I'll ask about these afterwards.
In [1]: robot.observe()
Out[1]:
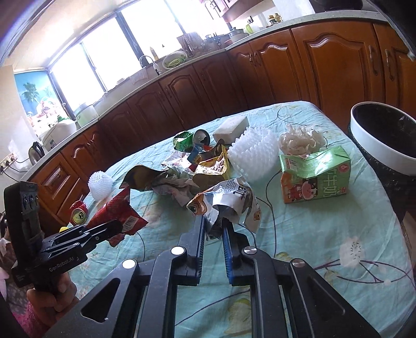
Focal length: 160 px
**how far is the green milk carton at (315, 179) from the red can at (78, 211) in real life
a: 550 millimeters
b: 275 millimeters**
a

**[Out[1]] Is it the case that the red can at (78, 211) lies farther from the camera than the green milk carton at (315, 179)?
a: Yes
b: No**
a

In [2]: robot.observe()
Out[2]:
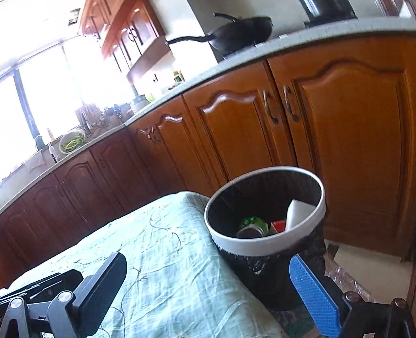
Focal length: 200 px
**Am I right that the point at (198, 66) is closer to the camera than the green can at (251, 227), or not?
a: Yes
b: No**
b

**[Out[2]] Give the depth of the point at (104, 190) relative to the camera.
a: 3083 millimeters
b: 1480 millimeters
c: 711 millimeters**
b

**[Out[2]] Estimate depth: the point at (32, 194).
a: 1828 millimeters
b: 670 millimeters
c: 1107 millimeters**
c

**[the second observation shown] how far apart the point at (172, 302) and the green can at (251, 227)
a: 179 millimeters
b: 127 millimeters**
a

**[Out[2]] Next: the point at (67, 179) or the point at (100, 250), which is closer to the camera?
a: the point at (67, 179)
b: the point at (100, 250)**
b

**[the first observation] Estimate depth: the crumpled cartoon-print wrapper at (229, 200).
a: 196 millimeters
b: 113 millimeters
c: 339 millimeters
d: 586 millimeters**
b

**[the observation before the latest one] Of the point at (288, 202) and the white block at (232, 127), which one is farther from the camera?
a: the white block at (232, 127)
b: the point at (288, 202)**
a

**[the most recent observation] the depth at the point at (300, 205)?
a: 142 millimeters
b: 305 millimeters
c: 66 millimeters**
b

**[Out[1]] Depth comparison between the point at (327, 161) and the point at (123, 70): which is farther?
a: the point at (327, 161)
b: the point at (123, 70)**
b

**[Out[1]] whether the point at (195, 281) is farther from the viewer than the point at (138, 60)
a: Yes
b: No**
b

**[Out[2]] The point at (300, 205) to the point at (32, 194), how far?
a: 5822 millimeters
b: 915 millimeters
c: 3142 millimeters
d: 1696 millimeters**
d

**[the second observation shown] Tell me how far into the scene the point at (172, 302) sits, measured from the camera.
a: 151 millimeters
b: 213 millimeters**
b

